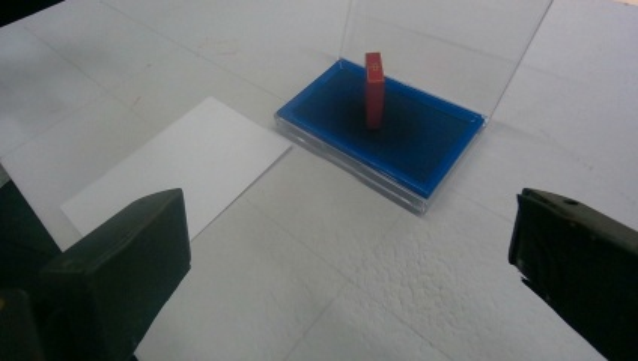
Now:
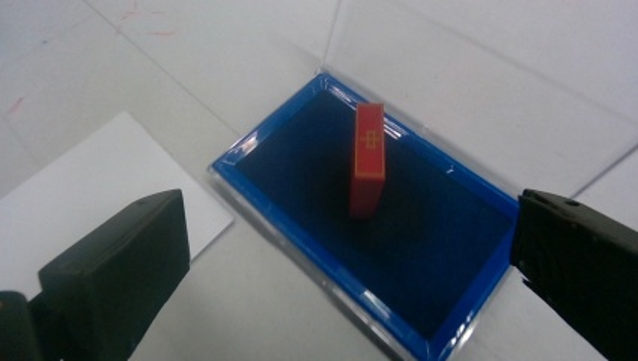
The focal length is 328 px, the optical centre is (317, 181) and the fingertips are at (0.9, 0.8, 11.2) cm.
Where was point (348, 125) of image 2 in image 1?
[360, 84]
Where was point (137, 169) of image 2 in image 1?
[224, 126]
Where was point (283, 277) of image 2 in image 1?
[328, 173]
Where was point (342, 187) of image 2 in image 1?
[360, 112]
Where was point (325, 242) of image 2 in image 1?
[353, 142]
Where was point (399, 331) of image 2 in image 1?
[403, 178]
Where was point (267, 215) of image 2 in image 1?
[314, 133]
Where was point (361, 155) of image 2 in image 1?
[370, 73]
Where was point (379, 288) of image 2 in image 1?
[389, 160]
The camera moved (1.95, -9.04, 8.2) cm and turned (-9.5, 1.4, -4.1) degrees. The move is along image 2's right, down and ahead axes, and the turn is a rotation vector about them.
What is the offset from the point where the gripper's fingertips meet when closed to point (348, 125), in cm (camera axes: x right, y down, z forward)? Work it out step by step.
Match in image 1: (360, 84)
Lens distortion: small
Corrected for the turn = (360, 84) rotated by (9.5, -1.4, 4.1) degrees = (364, 25)
Parallax in y = 25 - 125 = -100 px
Pixels from centre = 25 - 181 = -156 px
Depth = (focal length · move down - pixels from centre · move ahead) / parallax = (328 · (-9.04) - (-156) · 8.2) / (-100) = (-2965.12 - (-1279.2)) / (-100) = -1685.92 / (-100) = 16.9 cm
Right of the camera = (x - centre x) · depth / focal length = (348 - 317) · 16.9 / 328 = 1.6 cm
Down from the camera = (y - centre y) · depth / focal length = (125 - 181) · 16.9 / 328 = -2.9 cm
From the fingertips = (right, down, depth) - fingertips = (1.6, -2.9, 16.9) - (0.9, 0.8, 11.2) = (0.7, -3.7, 5.7) cm
Is that point where the fingertips would close? no
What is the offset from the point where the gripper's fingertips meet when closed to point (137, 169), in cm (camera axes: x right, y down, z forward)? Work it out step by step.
Match in image 1: (224, 126)
Lens distortion: small
Corrected for the turn = (224, 126) rotated by (9.5, -1.4, 4.1) degrees = (217, 60)
Parallax in y = 60 - 169 = -109 px
Pixels from centre = 60 - 181 = -121 px
Depth = (focal length · move down - pixels from centre · move ahead) / parallax = (328 · (-9.04) - (-121) · 8.2) / (-109) = (-2965.12 - (-992.2)) / (-109) = -1972.92 / (-109) = 18.1 cm
Right of the camera = (x - centre x) · depth / focal length = (137 - 317) · 18.1 / 328 = -9.9 cm
Down from the camera = (y - centre y) · depth / focal length = (169 - 181) · 18.1 / 328 = -0.7 cm
From the fingertips = (right, down, depth) - fingertips = (-9.9, -0.7, 18.1) - (0.9, 0.8, 11.2) = (-10.8, -1.5, 6.9) cm
Is that point where the fingertips would close? no
